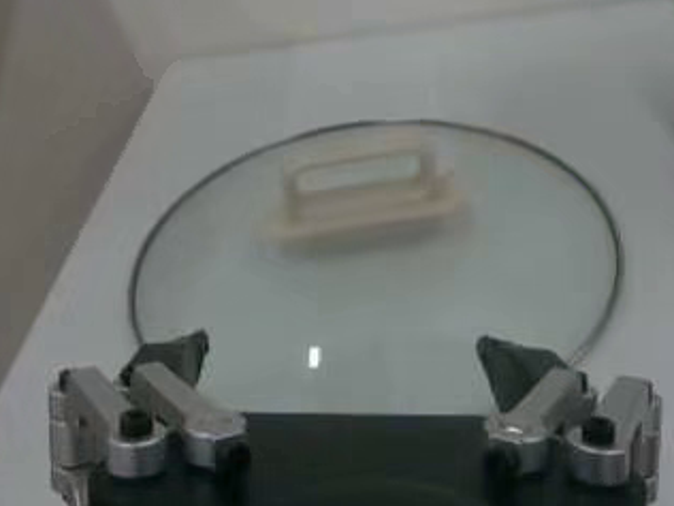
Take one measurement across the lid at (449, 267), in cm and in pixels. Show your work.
Real size ≈ 27.5 cm
Edge pixels: (137, 267), (621, 267)
Size in pixels = 621 − 137 = 484 px
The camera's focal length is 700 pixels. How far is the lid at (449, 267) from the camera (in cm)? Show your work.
Distance from the camera = focal length × real size ÷ size in pixels = 700 × 27.5 ÷ 484 = 39.8 cm
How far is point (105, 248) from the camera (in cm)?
44.9
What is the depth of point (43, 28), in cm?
68.8
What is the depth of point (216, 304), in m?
0.391
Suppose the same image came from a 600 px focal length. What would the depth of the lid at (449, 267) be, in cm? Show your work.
Distance from the camera = focal length × real size ÷ size in pixels = 600 × 27.5 ÷ 484 = 34.1 cm
